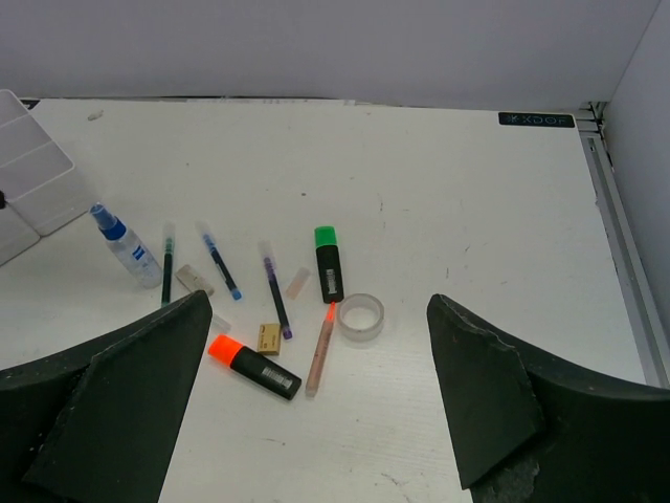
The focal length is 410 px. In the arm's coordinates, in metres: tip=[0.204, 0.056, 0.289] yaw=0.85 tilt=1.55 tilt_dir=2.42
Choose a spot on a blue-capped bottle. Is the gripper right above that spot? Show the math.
Blue-capped bottle: at (124, 243)
Going straight down, the gripper lands at: (360, 466)
Gap right in the image ≈ -0.247 m
Gap up in the image ≈ 0.206 m
Image right, in the arm's axes = (cos(yaw), sin(yaw)) = (cos(0.85), sin(0.85)) = (0.660, 0.751)
Image up, in the arm's axes = (-sin(yaw), cos(yaw)) = (-0.751, 0.660)
Move = gap right × image right + gap up × image up = -0.247 × (0.660, 0.751) + 0.206 × (-0.751, 0.660) = (-0.318, -0.050) m
New position = tip + move = (0.204, 0.056) + (-0.318, -0.050) = (-0.114, 0.006) m
Distance to move = √((-0.318)² + (-0.050)²) = 0.322 m
Lined up (within 0.02 m)? 0.322 ≥ 0.02, so no
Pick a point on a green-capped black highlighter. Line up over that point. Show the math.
Green-capped black highlighter: at (325, 235)
Going straight down, the gripper lands at: (360, 466)
Gap right in the image ≈ -0.036 m
Gap up in the image ≈ 0.259 m
Image right, in the arm's axes = (cos(yaw), sin(yaw)) = (cos(0.85), sin(0.85)) = (0.660, 0.751)
Image up, in the arm's axes = (-sin(yaw), cos(yaw)) = (-0.751, 0.660)
Move = gap right × image right + gap up × image up = -0.036 × (0.660, 0.751) + 0.259 × (-0.751, 0.660) = (-0.218, 0.144) m
New position = tip + move = (0.204, 0.056) + (-0.218, 0.144) = (-0.014, 0.200) m
Distance to move = √((-0.218)² + 0.144²) = 0.261 m
Lined up to begin with (within 0.02 m)? 0.261 ≥ 0.02, so no
